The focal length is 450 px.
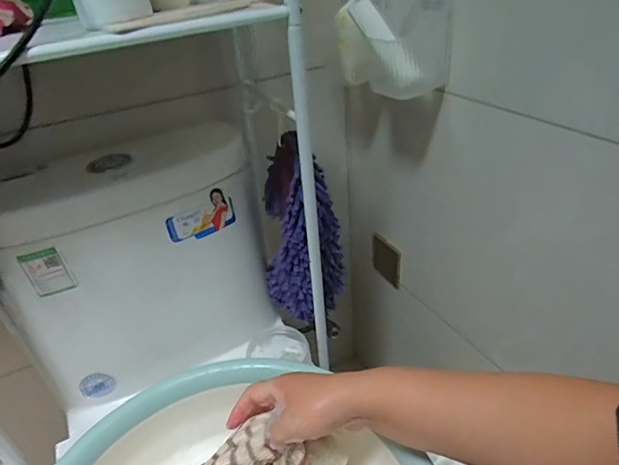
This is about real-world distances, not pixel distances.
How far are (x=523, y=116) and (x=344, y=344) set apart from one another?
941 millimetres

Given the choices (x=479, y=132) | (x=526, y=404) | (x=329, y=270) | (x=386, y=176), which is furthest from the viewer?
(x=386, y=176)

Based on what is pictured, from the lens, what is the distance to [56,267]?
0.585m

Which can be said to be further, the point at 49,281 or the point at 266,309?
the point at 266,309

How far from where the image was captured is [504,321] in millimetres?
1028

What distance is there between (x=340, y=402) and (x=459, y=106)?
0.451m

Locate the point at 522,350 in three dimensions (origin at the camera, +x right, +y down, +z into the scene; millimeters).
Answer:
(491, 273, 1041)

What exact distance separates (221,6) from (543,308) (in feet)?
2.737

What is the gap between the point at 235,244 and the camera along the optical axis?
2.456 feet

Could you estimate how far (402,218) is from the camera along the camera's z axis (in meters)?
0.982

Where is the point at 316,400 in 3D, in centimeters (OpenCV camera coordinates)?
(0.6, 14.8, 39.6)

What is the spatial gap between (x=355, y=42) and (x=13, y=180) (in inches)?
20.65

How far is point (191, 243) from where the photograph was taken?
71.0cm

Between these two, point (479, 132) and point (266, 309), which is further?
point (266, 309)

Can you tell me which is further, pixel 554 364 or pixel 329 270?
pixel 554 364

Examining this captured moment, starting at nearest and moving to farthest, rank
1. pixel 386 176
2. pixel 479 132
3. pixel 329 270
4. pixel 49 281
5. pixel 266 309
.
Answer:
pixel 49 281 < pixel 479 132 < pixel 329 270 < pixel 266 309 < pixel 386 176

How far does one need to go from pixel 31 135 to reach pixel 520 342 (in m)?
1.034

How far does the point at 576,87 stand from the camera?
0.420 m

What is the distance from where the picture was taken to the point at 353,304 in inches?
50.42

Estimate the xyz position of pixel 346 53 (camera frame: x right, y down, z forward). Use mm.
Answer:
(57, -275, 691)

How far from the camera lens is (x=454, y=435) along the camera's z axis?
1.161ft

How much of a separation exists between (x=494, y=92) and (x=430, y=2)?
174mm

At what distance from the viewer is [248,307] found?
795mm
